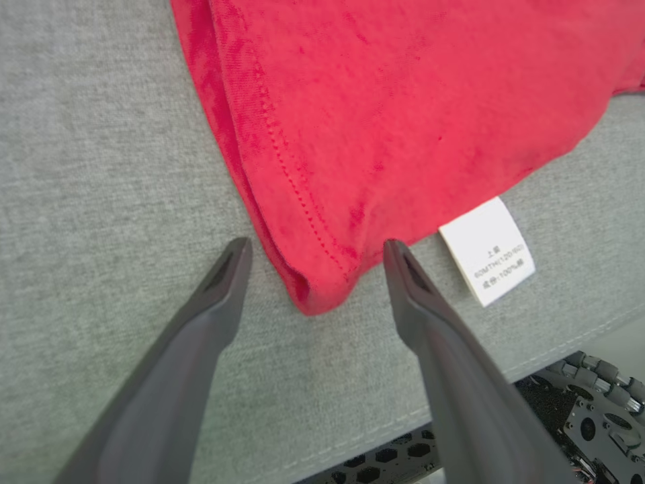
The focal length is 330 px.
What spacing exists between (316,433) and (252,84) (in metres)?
0.114

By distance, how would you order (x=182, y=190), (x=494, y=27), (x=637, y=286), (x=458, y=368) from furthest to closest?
(x=637, y=286) → (x=494, y=27) → (x=182, y=190) → (x=458, y=368)

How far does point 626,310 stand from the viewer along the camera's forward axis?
0.543ft

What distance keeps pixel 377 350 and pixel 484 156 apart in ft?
0.269

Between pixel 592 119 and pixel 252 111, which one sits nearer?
pixel 252 111

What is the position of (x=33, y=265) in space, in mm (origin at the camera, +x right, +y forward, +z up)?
(-76, 81, -6)

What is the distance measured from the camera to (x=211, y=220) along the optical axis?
0.096 metres

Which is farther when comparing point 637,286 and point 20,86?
point 637,286

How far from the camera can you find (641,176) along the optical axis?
0.554 ft

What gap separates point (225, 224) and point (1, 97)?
6.8 cm

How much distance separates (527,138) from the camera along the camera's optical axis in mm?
130

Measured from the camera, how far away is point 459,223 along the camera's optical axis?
0.120 metres

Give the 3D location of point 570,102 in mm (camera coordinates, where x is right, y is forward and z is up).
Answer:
(104, 137, 58)

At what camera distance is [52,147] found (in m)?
0.083

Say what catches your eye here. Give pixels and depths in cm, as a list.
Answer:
- white label (488, 251): 12.0 cm

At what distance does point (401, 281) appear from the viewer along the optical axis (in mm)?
90

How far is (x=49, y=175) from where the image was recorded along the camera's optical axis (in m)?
0.082

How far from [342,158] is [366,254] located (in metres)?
0.033
